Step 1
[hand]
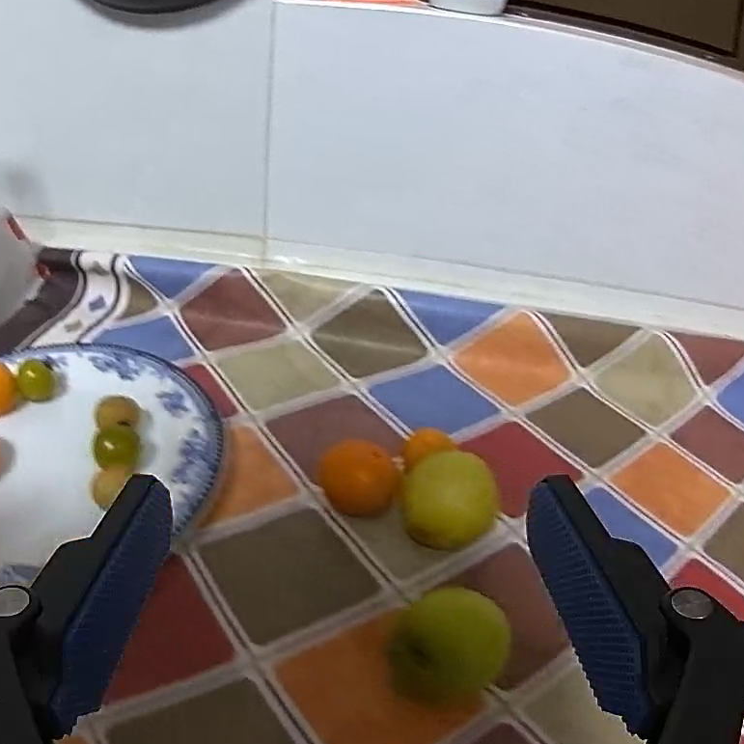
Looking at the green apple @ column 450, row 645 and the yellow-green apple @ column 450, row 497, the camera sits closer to the green apple.
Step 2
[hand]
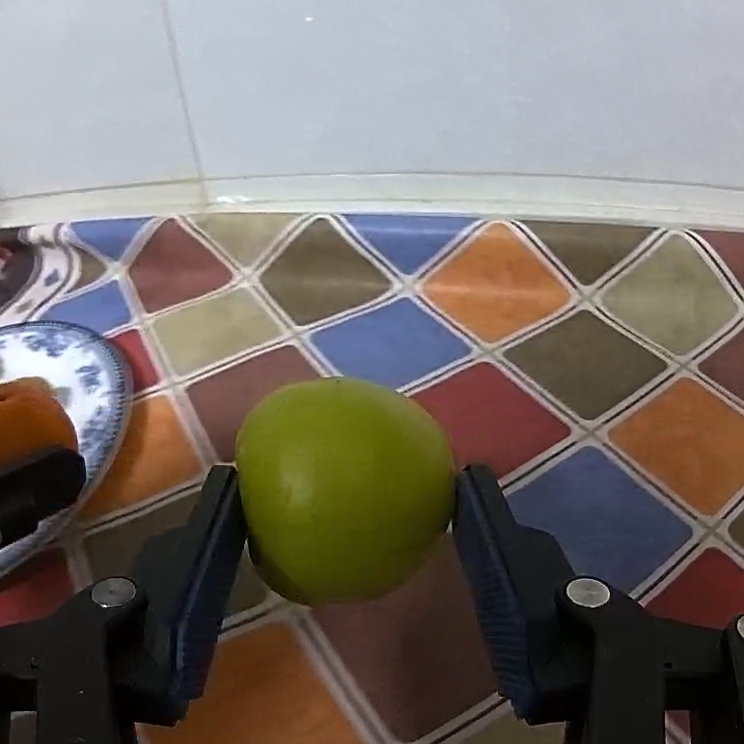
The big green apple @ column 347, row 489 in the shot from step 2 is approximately 4.1 centimetres in width.
